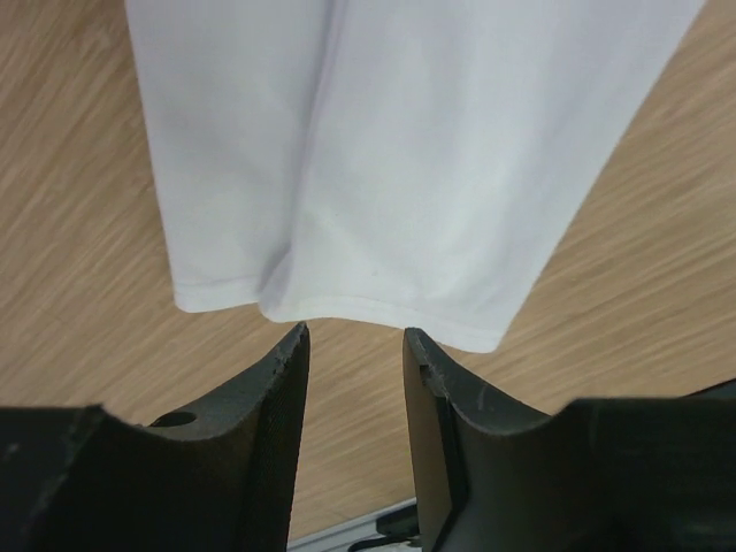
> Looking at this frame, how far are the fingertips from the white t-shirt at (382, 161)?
0.081 metres
